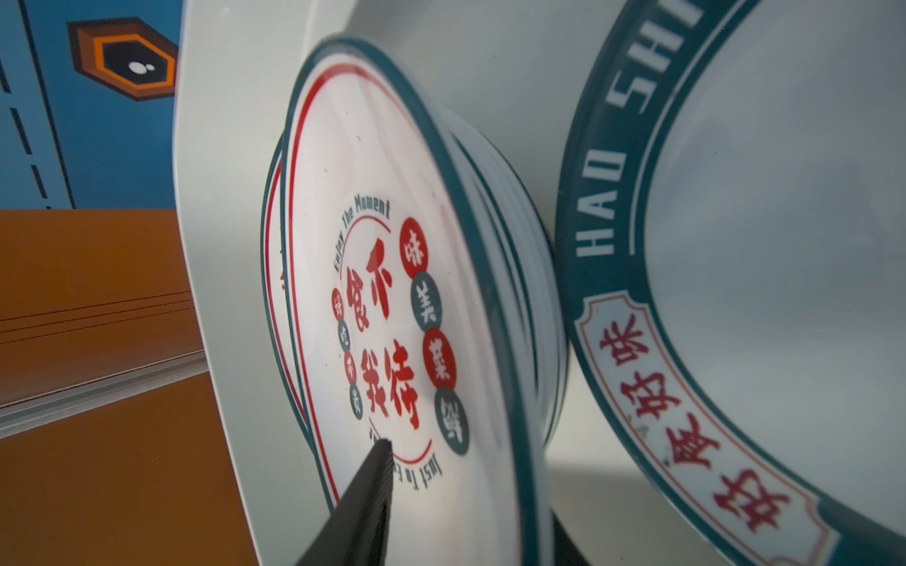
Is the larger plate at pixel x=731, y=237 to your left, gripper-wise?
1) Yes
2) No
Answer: 2
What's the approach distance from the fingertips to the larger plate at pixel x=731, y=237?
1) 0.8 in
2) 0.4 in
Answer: 1
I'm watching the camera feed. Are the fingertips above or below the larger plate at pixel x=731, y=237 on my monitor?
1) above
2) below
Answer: 2
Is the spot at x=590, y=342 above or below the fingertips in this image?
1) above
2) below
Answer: 1
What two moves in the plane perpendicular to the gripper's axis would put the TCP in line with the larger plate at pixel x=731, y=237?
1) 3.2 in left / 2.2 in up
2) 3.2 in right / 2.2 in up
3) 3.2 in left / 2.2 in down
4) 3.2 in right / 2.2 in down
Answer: 2
